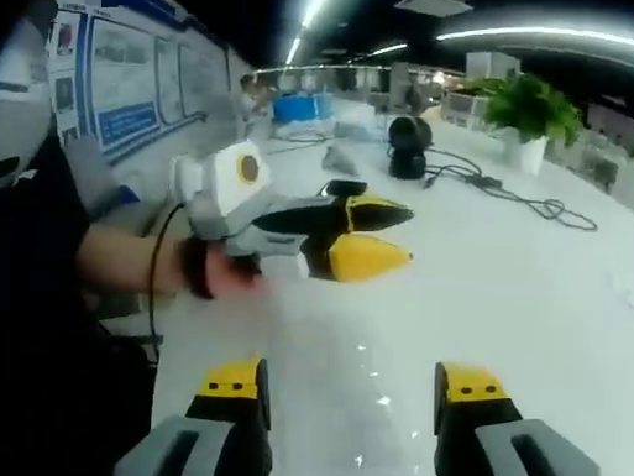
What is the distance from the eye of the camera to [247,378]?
87mm

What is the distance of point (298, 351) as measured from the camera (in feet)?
0.69

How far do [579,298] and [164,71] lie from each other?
3486 millimetres

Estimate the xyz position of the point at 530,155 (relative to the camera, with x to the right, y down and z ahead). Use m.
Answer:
(0.630, -0.258, 0.563)

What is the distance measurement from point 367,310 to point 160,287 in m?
0.23

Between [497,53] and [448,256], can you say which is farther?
[497,53]

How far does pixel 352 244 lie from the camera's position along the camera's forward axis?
17.9 cm

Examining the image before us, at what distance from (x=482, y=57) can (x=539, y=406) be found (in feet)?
19.43

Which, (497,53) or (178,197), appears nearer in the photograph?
(178,197)

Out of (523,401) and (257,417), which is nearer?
(257,417)

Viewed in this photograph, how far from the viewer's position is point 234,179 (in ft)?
0.67

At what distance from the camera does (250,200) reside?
219 millimetres

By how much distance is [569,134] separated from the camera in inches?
16.18

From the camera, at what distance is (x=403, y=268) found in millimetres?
290

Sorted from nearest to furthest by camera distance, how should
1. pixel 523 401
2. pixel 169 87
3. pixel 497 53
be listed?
pixel 523 401, pixel 169 87, pixel 497 53

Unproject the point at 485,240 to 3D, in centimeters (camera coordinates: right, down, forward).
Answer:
(24.2, 0.3, 32.4)

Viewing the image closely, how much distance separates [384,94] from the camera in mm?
5036

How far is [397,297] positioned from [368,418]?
13.1cm

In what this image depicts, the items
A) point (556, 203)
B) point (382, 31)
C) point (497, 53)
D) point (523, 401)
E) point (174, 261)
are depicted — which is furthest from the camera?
point (382, 31)

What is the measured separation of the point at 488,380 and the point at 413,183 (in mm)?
485

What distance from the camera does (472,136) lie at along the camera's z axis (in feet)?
3.25

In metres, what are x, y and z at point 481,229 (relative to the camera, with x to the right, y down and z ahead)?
(0.252, -0.014, 0.347)

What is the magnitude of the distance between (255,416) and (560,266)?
0.41 meters
